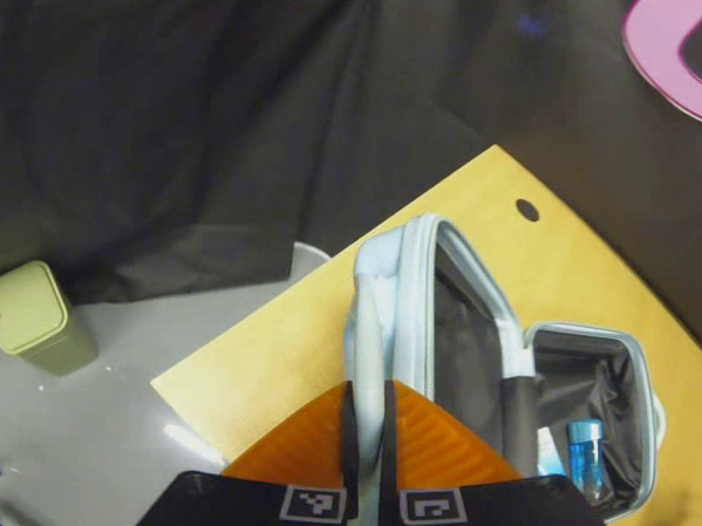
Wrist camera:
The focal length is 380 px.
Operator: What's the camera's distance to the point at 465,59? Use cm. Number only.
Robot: 61.7
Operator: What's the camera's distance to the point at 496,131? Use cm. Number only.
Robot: 68.7
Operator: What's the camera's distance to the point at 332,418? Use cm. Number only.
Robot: 11.6
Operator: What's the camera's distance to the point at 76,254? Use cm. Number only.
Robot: 65.2
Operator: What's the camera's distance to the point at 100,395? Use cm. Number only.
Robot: 73.3
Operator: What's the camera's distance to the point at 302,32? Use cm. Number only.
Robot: 56.6
